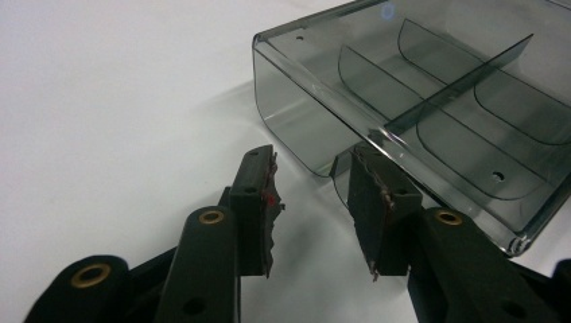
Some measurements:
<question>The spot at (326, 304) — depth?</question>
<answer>roughly 11.3 centimeters</answer>
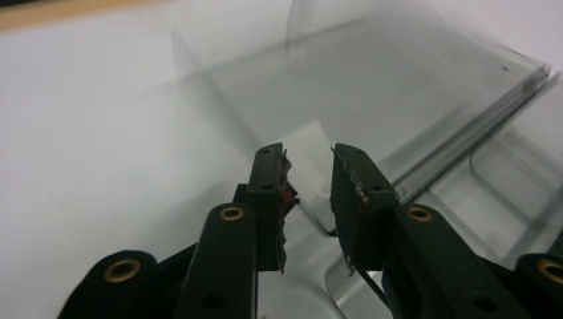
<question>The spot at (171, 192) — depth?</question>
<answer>roughly 14.7 centimeters</answer>
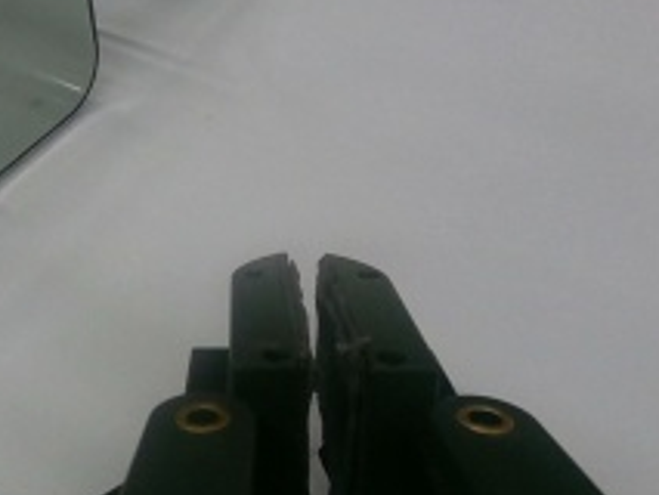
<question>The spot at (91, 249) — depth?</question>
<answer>roughly 15.1 centimeters</answer>
